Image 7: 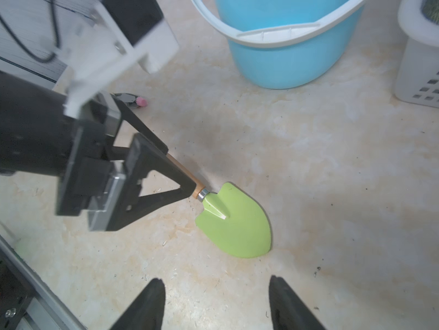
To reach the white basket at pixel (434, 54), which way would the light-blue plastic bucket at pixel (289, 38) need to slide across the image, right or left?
Right.
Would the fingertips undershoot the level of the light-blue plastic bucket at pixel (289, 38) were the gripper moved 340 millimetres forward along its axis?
No.
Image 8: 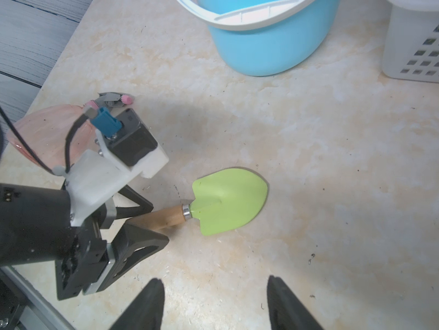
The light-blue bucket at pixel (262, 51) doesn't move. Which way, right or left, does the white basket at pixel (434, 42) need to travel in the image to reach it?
Left.
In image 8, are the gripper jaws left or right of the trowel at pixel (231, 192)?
Left.
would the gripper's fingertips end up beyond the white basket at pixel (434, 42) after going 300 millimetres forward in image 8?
Yes.
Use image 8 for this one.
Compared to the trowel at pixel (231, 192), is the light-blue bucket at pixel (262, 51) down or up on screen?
Up.
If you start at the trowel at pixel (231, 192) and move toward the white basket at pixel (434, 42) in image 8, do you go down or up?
Up.
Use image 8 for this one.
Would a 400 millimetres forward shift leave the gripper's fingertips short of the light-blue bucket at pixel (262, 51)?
No.
